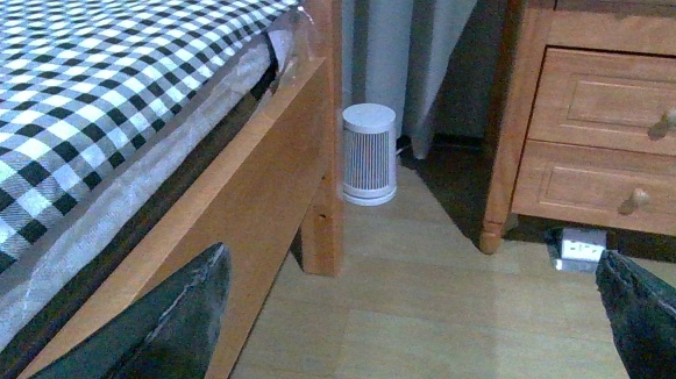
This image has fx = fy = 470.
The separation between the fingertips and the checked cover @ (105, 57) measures 275 mm.
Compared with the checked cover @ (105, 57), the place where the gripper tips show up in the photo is lower.
